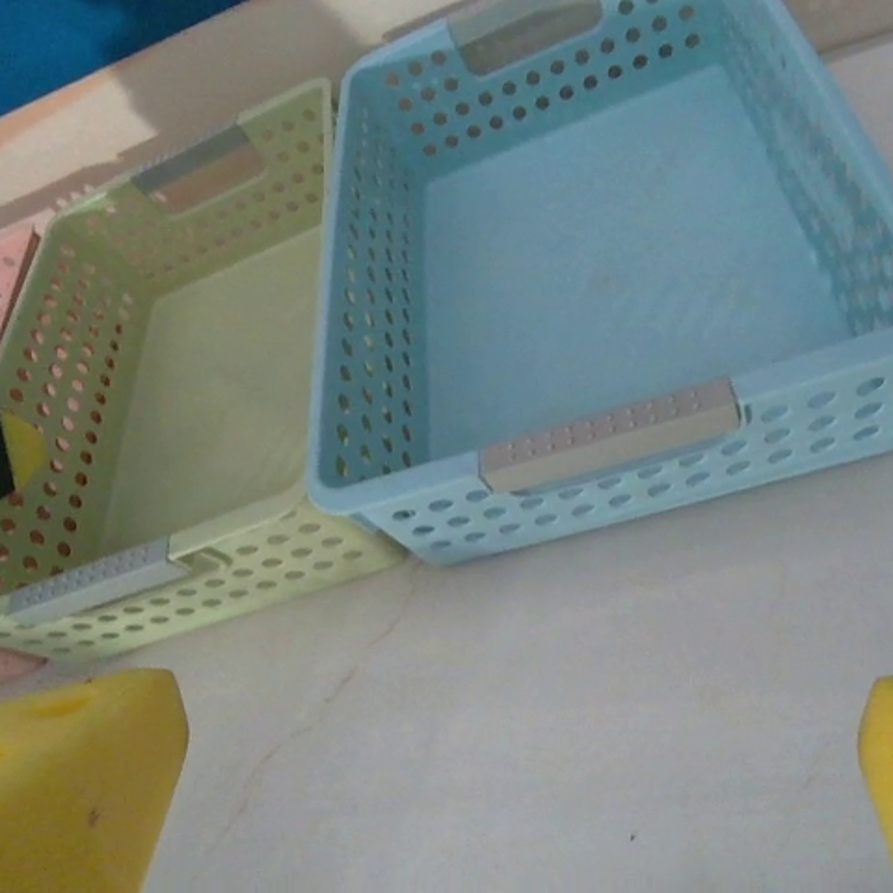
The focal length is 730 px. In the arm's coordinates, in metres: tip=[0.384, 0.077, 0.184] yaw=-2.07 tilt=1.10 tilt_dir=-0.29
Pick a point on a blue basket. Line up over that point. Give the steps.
Blue basket: pixel (609, 261)
Spot straight below the gripper: (720, 841)
Error right in the image ≈ -0.017 m
Error up in the image ≈ 0.256 m
Image right, in the arm's axes = (cos(yaw), sin(yaw)) = (cos(-2.07), sin(-2.07)) = (-0.479, -0.878)
Image up, in the arm's axes = (-sin(yaw), cos(yaw)) = (0.878, -0.479)
Move = error right * image right + error up * image up = -0.017 * (-0.479, -0.878) + 0.256 * (0.878, -0.479) = (0.233, -0.108) m
Goal = tip + move = (0.384, 0.077) + (0.233, -0.108) = (0.617, -0.031) m
Distance to move = sqrt(0.233^2 + (-0.108)^2) = 0.257 m
Already lined up (within 0.02 m)? 0.257 >= 0.02, so no
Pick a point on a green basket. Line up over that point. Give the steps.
Green basket: pixel (201, 391)
Spot straight below the gripper: (720, 841)
Error right in the image ≈ -0.272 m
Error up in the image ≈ 0.247 m
Image right, in the arm's axes = (cos(yaw), sin(yaw)) = (cos(-2.07), sin(-2.07)) = (-0.479, -0.878)
Image up, in the arm's axes = (-sin(yaw), cos(yaw)) = (0.878, -0.479)
Move = error right * image right + error up * image up = -0.272 * (-0.479, -0.878) + 0.247 * (0.878, -0.479) = (0.347, 0.121) m
Goal = tip + move = (0.384, 0.077) + (0.347, 0.121) = (0.731, 0.198) m
Distance to move = sqrt(0.347^2 + 0.121^2) = 0.367 m
Already lined up (within 0.02 m)? 0.367 >= 0.02, so no
